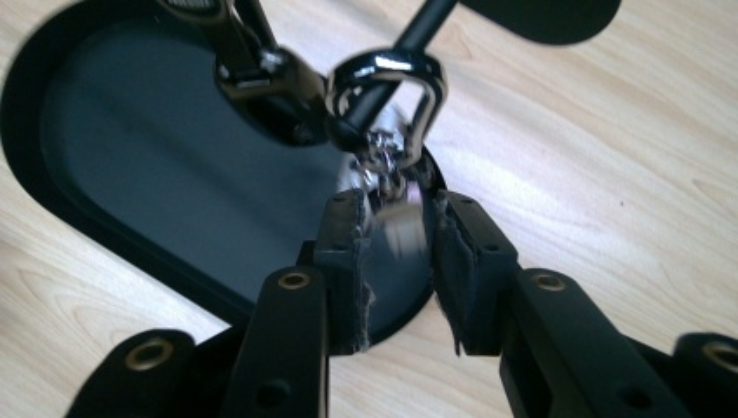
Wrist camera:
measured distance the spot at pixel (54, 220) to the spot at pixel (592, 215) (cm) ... 36.3
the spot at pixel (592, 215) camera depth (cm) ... 25.3
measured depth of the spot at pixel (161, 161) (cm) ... 25.6
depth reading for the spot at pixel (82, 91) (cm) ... 26.1
